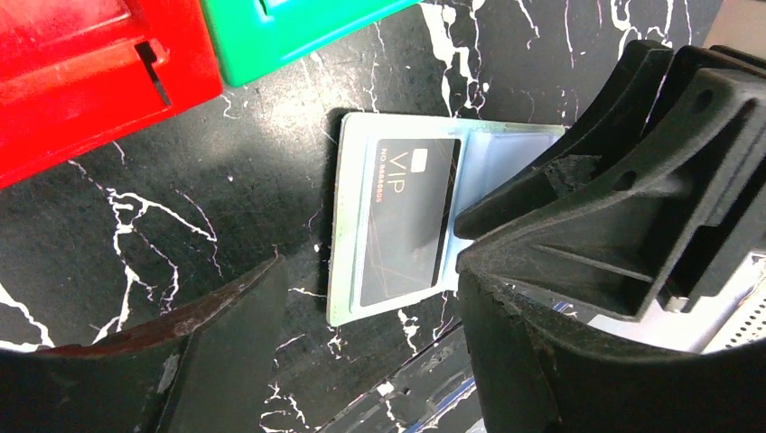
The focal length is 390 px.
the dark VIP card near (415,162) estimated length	8.5 cm
